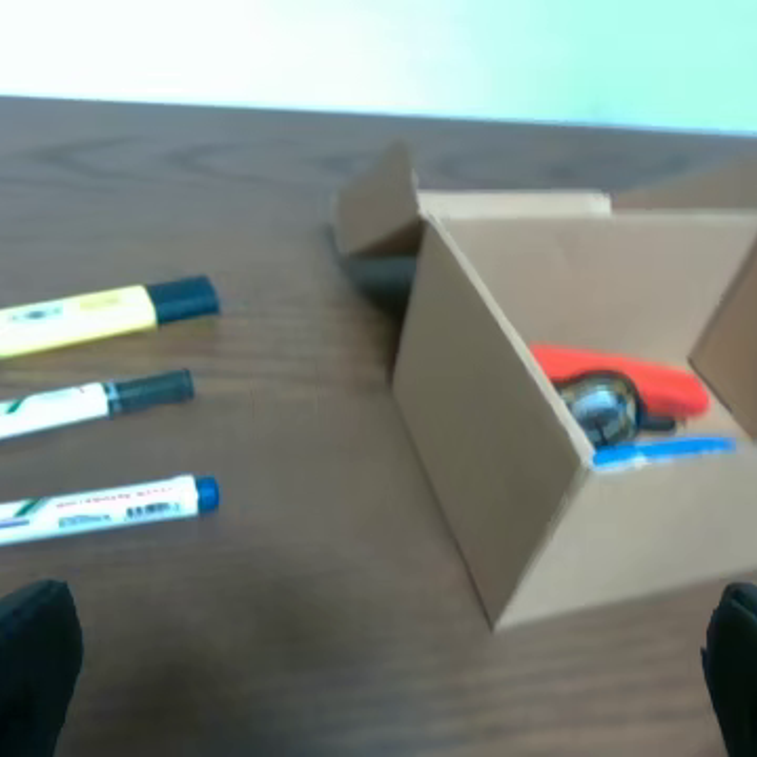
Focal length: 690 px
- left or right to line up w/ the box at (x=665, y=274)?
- right
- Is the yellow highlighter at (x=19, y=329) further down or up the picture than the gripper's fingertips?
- up
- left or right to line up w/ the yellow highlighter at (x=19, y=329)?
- left
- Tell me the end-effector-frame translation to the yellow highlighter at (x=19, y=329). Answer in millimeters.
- left by 169 millimeters; down by 45 millimeters; forward by 221 millimeters
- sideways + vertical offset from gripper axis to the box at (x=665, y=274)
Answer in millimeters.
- right by 141 millimeters; down by 32 millimeters
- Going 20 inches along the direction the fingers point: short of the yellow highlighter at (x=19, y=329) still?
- no
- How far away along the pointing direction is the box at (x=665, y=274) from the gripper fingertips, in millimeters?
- 264 millimeters
